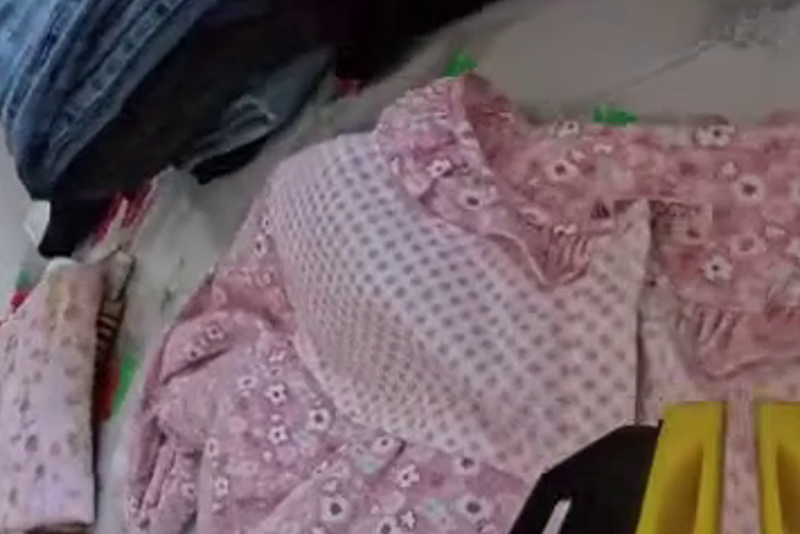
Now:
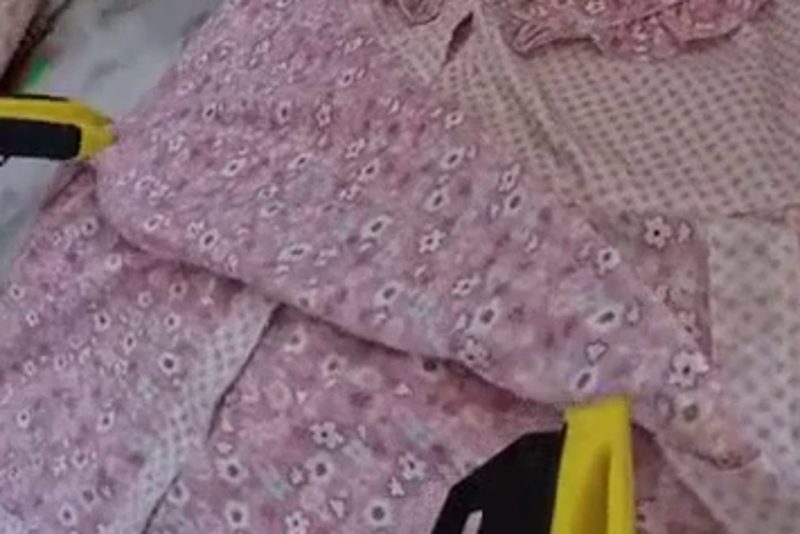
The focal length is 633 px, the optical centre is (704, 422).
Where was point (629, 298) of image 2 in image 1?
out of view
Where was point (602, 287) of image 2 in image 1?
out of view
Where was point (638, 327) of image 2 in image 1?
out of view
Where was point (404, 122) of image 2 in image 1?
out of view
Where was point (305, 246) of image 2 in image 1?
out of view
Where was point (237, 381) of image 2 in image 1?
out of view
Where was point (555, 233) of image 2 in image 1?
out of view
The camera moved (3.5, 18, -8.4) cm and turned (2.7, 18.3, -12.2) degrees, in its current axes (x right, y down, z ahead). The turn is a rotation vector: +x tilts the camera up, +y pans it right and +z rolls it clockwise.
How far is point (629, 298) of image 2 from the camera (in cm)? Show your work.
In image 1: out of view, so can't triangulate
Depth ≈ 21.7 cm
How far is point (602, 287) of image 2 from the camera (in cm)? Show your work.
In image 1: out of view, so can't triangulate
Depth ≈ 21.8 cm
